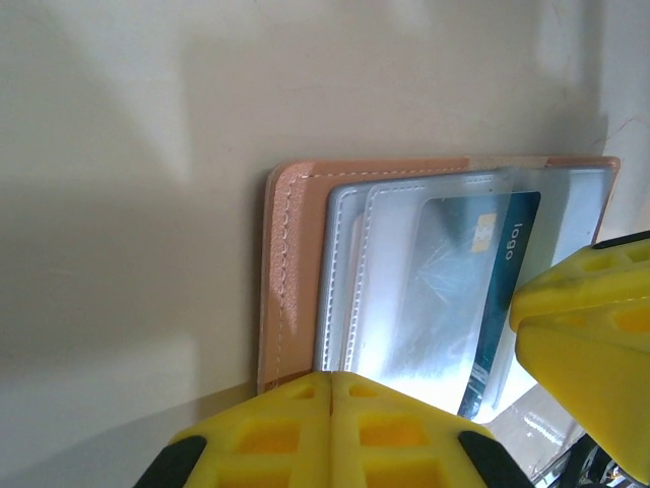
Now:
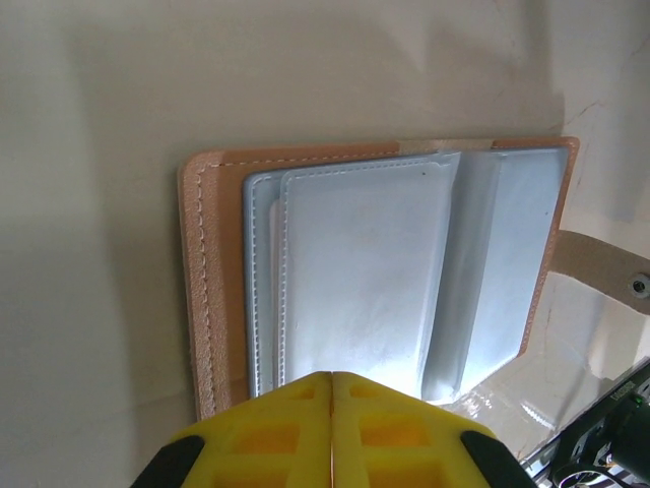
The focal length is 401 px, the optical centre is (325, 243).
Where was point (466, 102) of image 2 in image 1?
[525, 120]
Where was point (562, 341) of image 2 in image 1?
hidden
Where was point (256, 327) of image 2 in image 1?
[326, 346]
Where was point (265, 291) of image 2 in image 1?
[339, 309]
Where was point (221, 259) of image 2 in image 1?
[300, 275]
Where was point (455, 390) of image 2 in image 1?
[493, 409]
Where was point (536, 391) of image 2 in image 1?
[553, 410]
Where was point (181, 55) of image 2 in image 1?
[279, 60]
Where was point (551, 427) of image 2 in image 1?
[561, 445]
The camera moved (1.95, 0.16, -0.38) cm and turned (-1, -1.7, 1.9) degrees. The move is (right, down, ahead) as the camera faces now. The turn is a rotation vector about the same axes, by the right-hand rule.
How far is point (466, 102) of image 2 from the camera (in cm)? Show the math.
In image 1: (525, 120)
Lens distortion: small
Corrected for the turn = (525, 120) rotated by (1, 1.7, -1.9) degrees = (537, 103)
Parallax in x = 537 - 466 = 71 px
Pixels from centre = 537 - 325 = 212 px
Depth = (focal length × move right - pixels from centre × move ahead) / parallax = (401 × 1.95 - 212 × (-0.38)) / 71 = (781.95 - (-80.56)) / 71 = 862.51 / 71 = 12.1 cm
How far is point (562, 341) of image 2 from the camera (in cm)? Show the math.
In image 1: hidden, so can't triangulate
Depth ≈ 23.5 cm
